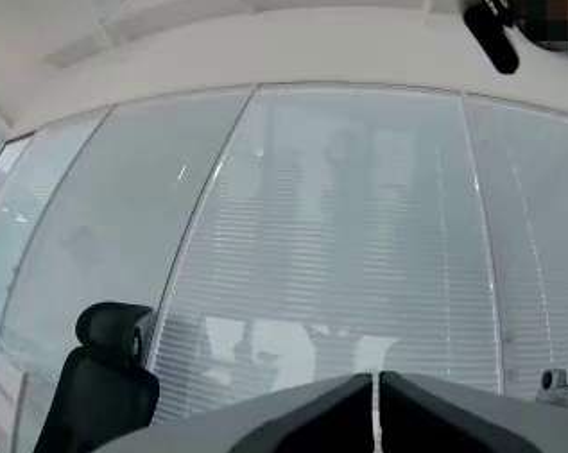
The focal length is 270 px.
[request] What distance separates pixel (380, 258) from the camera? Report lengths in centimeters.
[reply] 81.1
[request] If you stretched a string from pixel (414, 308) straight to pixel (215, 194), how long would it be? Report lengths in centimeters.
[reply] 85.6
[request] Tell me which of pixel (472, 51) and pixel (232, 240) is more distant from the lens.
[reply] pixel (472, 51)
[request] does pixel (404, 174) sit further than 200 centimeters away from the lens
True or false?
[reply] False.
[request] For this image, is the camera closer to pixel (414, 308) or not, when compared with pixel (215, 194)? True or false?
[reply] True.
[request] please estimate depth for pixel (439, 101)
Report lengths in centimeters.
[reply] 111.7
